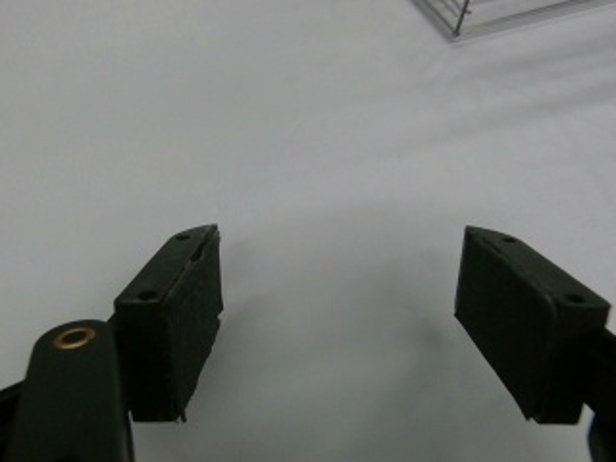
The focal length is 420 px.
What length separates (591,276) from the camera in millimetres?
129

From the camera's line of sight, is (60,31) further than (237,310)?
Yes

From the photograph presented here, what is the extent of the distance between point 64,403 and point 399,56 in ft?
0.576

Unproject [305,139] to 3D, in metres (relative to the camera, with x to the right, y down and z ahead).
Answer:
(-0.001, -0.034, 0.155)

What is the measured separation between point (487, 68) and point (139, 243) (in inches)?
6.15

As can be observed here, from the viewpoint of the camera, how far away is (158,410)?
7.0cm

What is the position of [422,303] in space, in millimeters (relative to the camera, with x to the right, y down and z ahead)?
(34, 21, 124)

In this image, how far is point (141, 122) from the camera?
0.159 m

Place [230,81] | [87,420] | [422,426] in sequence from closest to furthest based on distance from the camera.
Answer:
[87,420] < [422,426] < [230,81]

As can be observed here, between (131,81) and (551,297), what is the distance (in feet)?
0.550

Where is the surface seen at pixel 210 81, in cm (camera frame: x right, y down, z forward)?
(-4.0, -6.1, 17.1)

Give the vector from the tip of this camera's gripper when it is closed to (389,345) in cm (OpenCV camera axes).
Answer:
(1.5, 2.4, 0.3)

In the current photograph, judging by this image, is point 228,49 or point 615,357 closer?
point 615,357

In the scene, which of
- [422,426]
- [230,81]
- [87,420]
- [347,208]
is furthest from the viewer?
[230,81]

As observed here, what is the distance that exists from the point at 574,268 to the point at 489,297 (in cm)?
6.4

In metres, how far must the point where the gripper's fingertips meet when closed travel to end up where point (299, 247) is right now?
0.022

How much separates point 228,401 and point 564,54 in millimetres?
195

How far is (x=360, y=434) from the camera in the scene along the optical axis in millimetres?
108

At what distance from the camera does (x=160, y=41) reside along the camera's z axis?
0.183m

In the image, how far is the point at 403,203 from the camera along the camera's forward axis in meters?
0.141

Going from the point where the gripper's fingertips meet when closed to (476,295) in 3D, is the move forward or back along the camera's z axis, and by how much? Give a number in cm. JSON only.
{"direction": "back", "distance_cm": 2.3}

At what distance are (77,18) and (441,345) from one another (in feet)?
0.684

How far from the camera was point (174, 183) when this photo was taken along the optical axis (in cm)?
14.5

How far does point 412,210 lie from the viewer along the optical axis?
14.0 cm

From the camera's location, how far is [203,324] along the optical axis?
0.085 meters

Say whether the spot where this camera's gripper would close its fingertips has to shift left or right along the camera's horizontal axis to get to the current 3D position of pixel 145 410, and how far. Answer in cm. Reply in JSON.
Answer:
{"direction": "left", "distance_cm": 3.5}

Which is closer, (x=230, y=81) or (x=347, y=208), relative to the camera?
(x=347, y=208)
